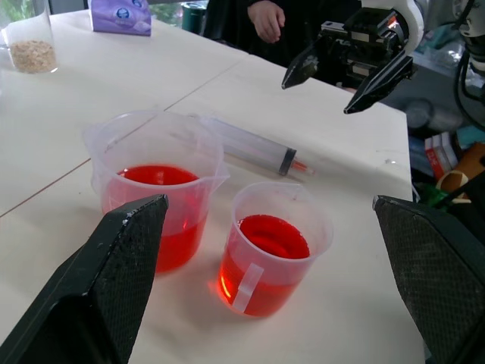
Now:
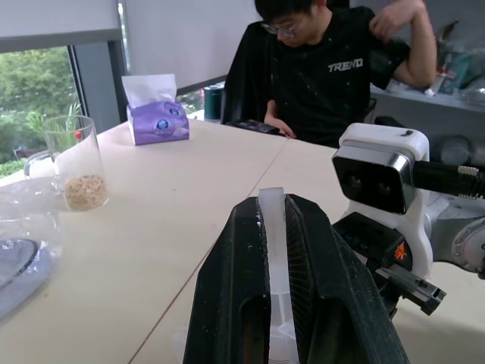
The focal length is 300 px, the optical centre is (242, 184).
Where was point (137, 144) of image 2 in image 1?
[95, 30]
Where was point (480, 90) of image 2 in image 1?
[448, 52]
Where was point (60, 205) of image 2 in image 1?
[6, 64]
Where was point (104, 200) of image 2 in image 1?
[53, 68]
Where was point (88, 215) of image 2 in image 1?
[34, 78]
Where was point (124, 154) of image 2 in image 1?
[80, 36]
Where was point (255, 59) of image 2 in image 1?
out of view
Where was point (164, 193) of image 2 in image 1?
[114, 74]
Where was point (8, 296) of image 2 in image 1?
out of view
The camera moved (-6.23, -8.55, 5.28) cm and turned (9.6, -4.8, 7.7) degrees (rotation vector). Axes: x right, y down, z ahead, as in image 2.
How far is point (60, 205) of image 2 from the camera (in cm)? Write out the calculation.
Same point in image 1: (6, 64)
Lens distortion: too large to triangulate
Depth ≈ 41.8 cm
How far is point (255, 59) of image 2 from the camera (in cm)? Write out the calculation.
Same point in image 1: out of view, so can't triangulate
Depth ≈ 114.9 cm
